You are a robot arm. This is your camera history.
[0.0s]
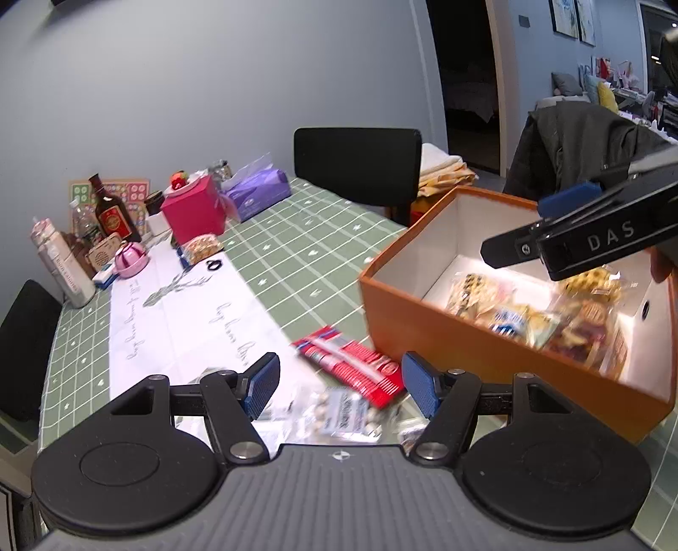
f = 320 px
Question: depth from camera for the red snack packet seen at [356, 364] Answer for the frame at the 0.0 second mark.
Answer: ~321 mm.

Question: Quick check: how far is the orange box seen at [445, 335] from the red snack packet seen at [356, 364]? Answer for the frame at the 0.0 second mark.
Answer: ~109 mm.

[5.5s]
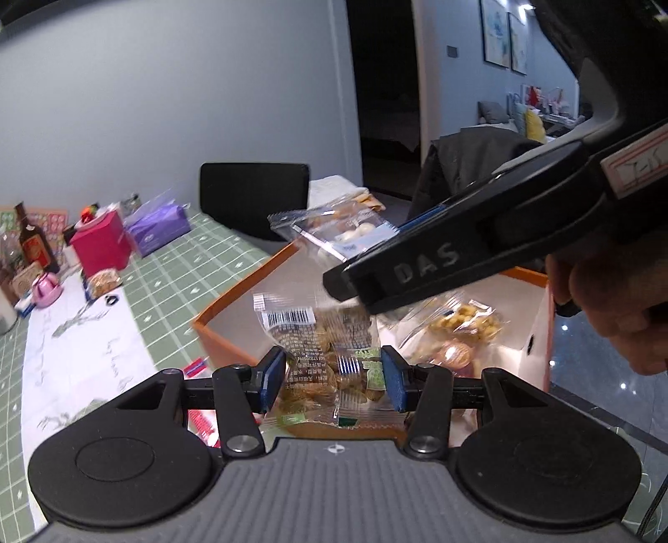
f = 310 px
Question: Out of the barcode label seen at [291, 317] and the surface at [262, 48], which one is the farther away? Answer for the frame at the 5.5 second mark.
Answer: The surface at [262, 48].

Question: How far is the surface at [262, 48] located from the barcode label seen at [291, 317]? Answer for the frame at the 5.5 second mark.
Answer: ~1183 mm.

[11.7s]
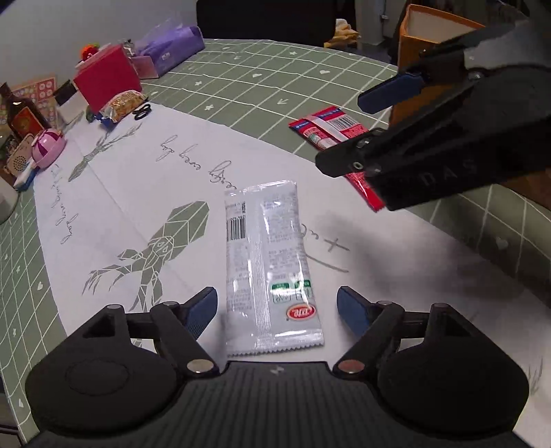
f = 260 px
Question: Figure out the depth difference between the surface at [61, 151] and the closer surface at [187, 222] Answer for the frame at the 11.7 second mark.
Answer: ~168 mm.

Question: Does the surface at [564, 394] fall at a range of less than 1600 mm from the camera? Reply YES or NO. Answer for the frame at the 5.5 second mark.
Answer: YES.

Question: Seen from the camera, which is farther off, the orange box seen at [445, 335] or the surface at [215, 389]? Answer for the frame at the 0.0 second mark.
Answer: The orange box seen at [445, 335].

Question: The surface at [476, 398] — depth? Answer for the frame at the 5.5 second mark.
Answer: ~88 mm.

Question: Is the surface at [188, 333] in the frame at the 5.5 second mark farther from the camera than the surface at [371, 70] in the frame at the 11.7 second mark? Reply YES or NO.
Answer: YES.

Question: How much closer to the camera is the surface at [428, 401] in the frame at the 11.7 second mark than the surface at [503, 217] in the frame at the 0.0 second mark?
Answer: 321 mm.

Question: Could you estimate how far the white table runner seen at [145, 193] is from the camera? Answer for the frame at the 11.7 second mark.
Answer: ~256 mm.

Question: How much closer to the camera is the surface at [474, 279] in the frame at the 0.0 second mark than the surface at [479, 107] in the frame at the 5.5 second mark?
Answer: 1912 mm.

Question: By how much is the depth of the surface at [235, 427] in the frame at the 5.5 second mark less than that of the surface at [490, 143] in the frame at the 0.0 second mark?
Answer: 2543 mm.

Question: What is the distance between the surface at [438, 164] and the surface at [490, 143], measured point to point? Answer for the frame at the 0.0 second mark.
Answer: ~2214 mm.

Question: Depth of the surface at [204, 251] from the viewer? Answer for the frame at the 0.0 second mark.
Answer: ~606 mm.

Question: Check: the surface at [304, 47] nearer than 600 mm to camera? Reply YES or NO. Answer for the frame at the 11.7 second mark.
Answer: YES.

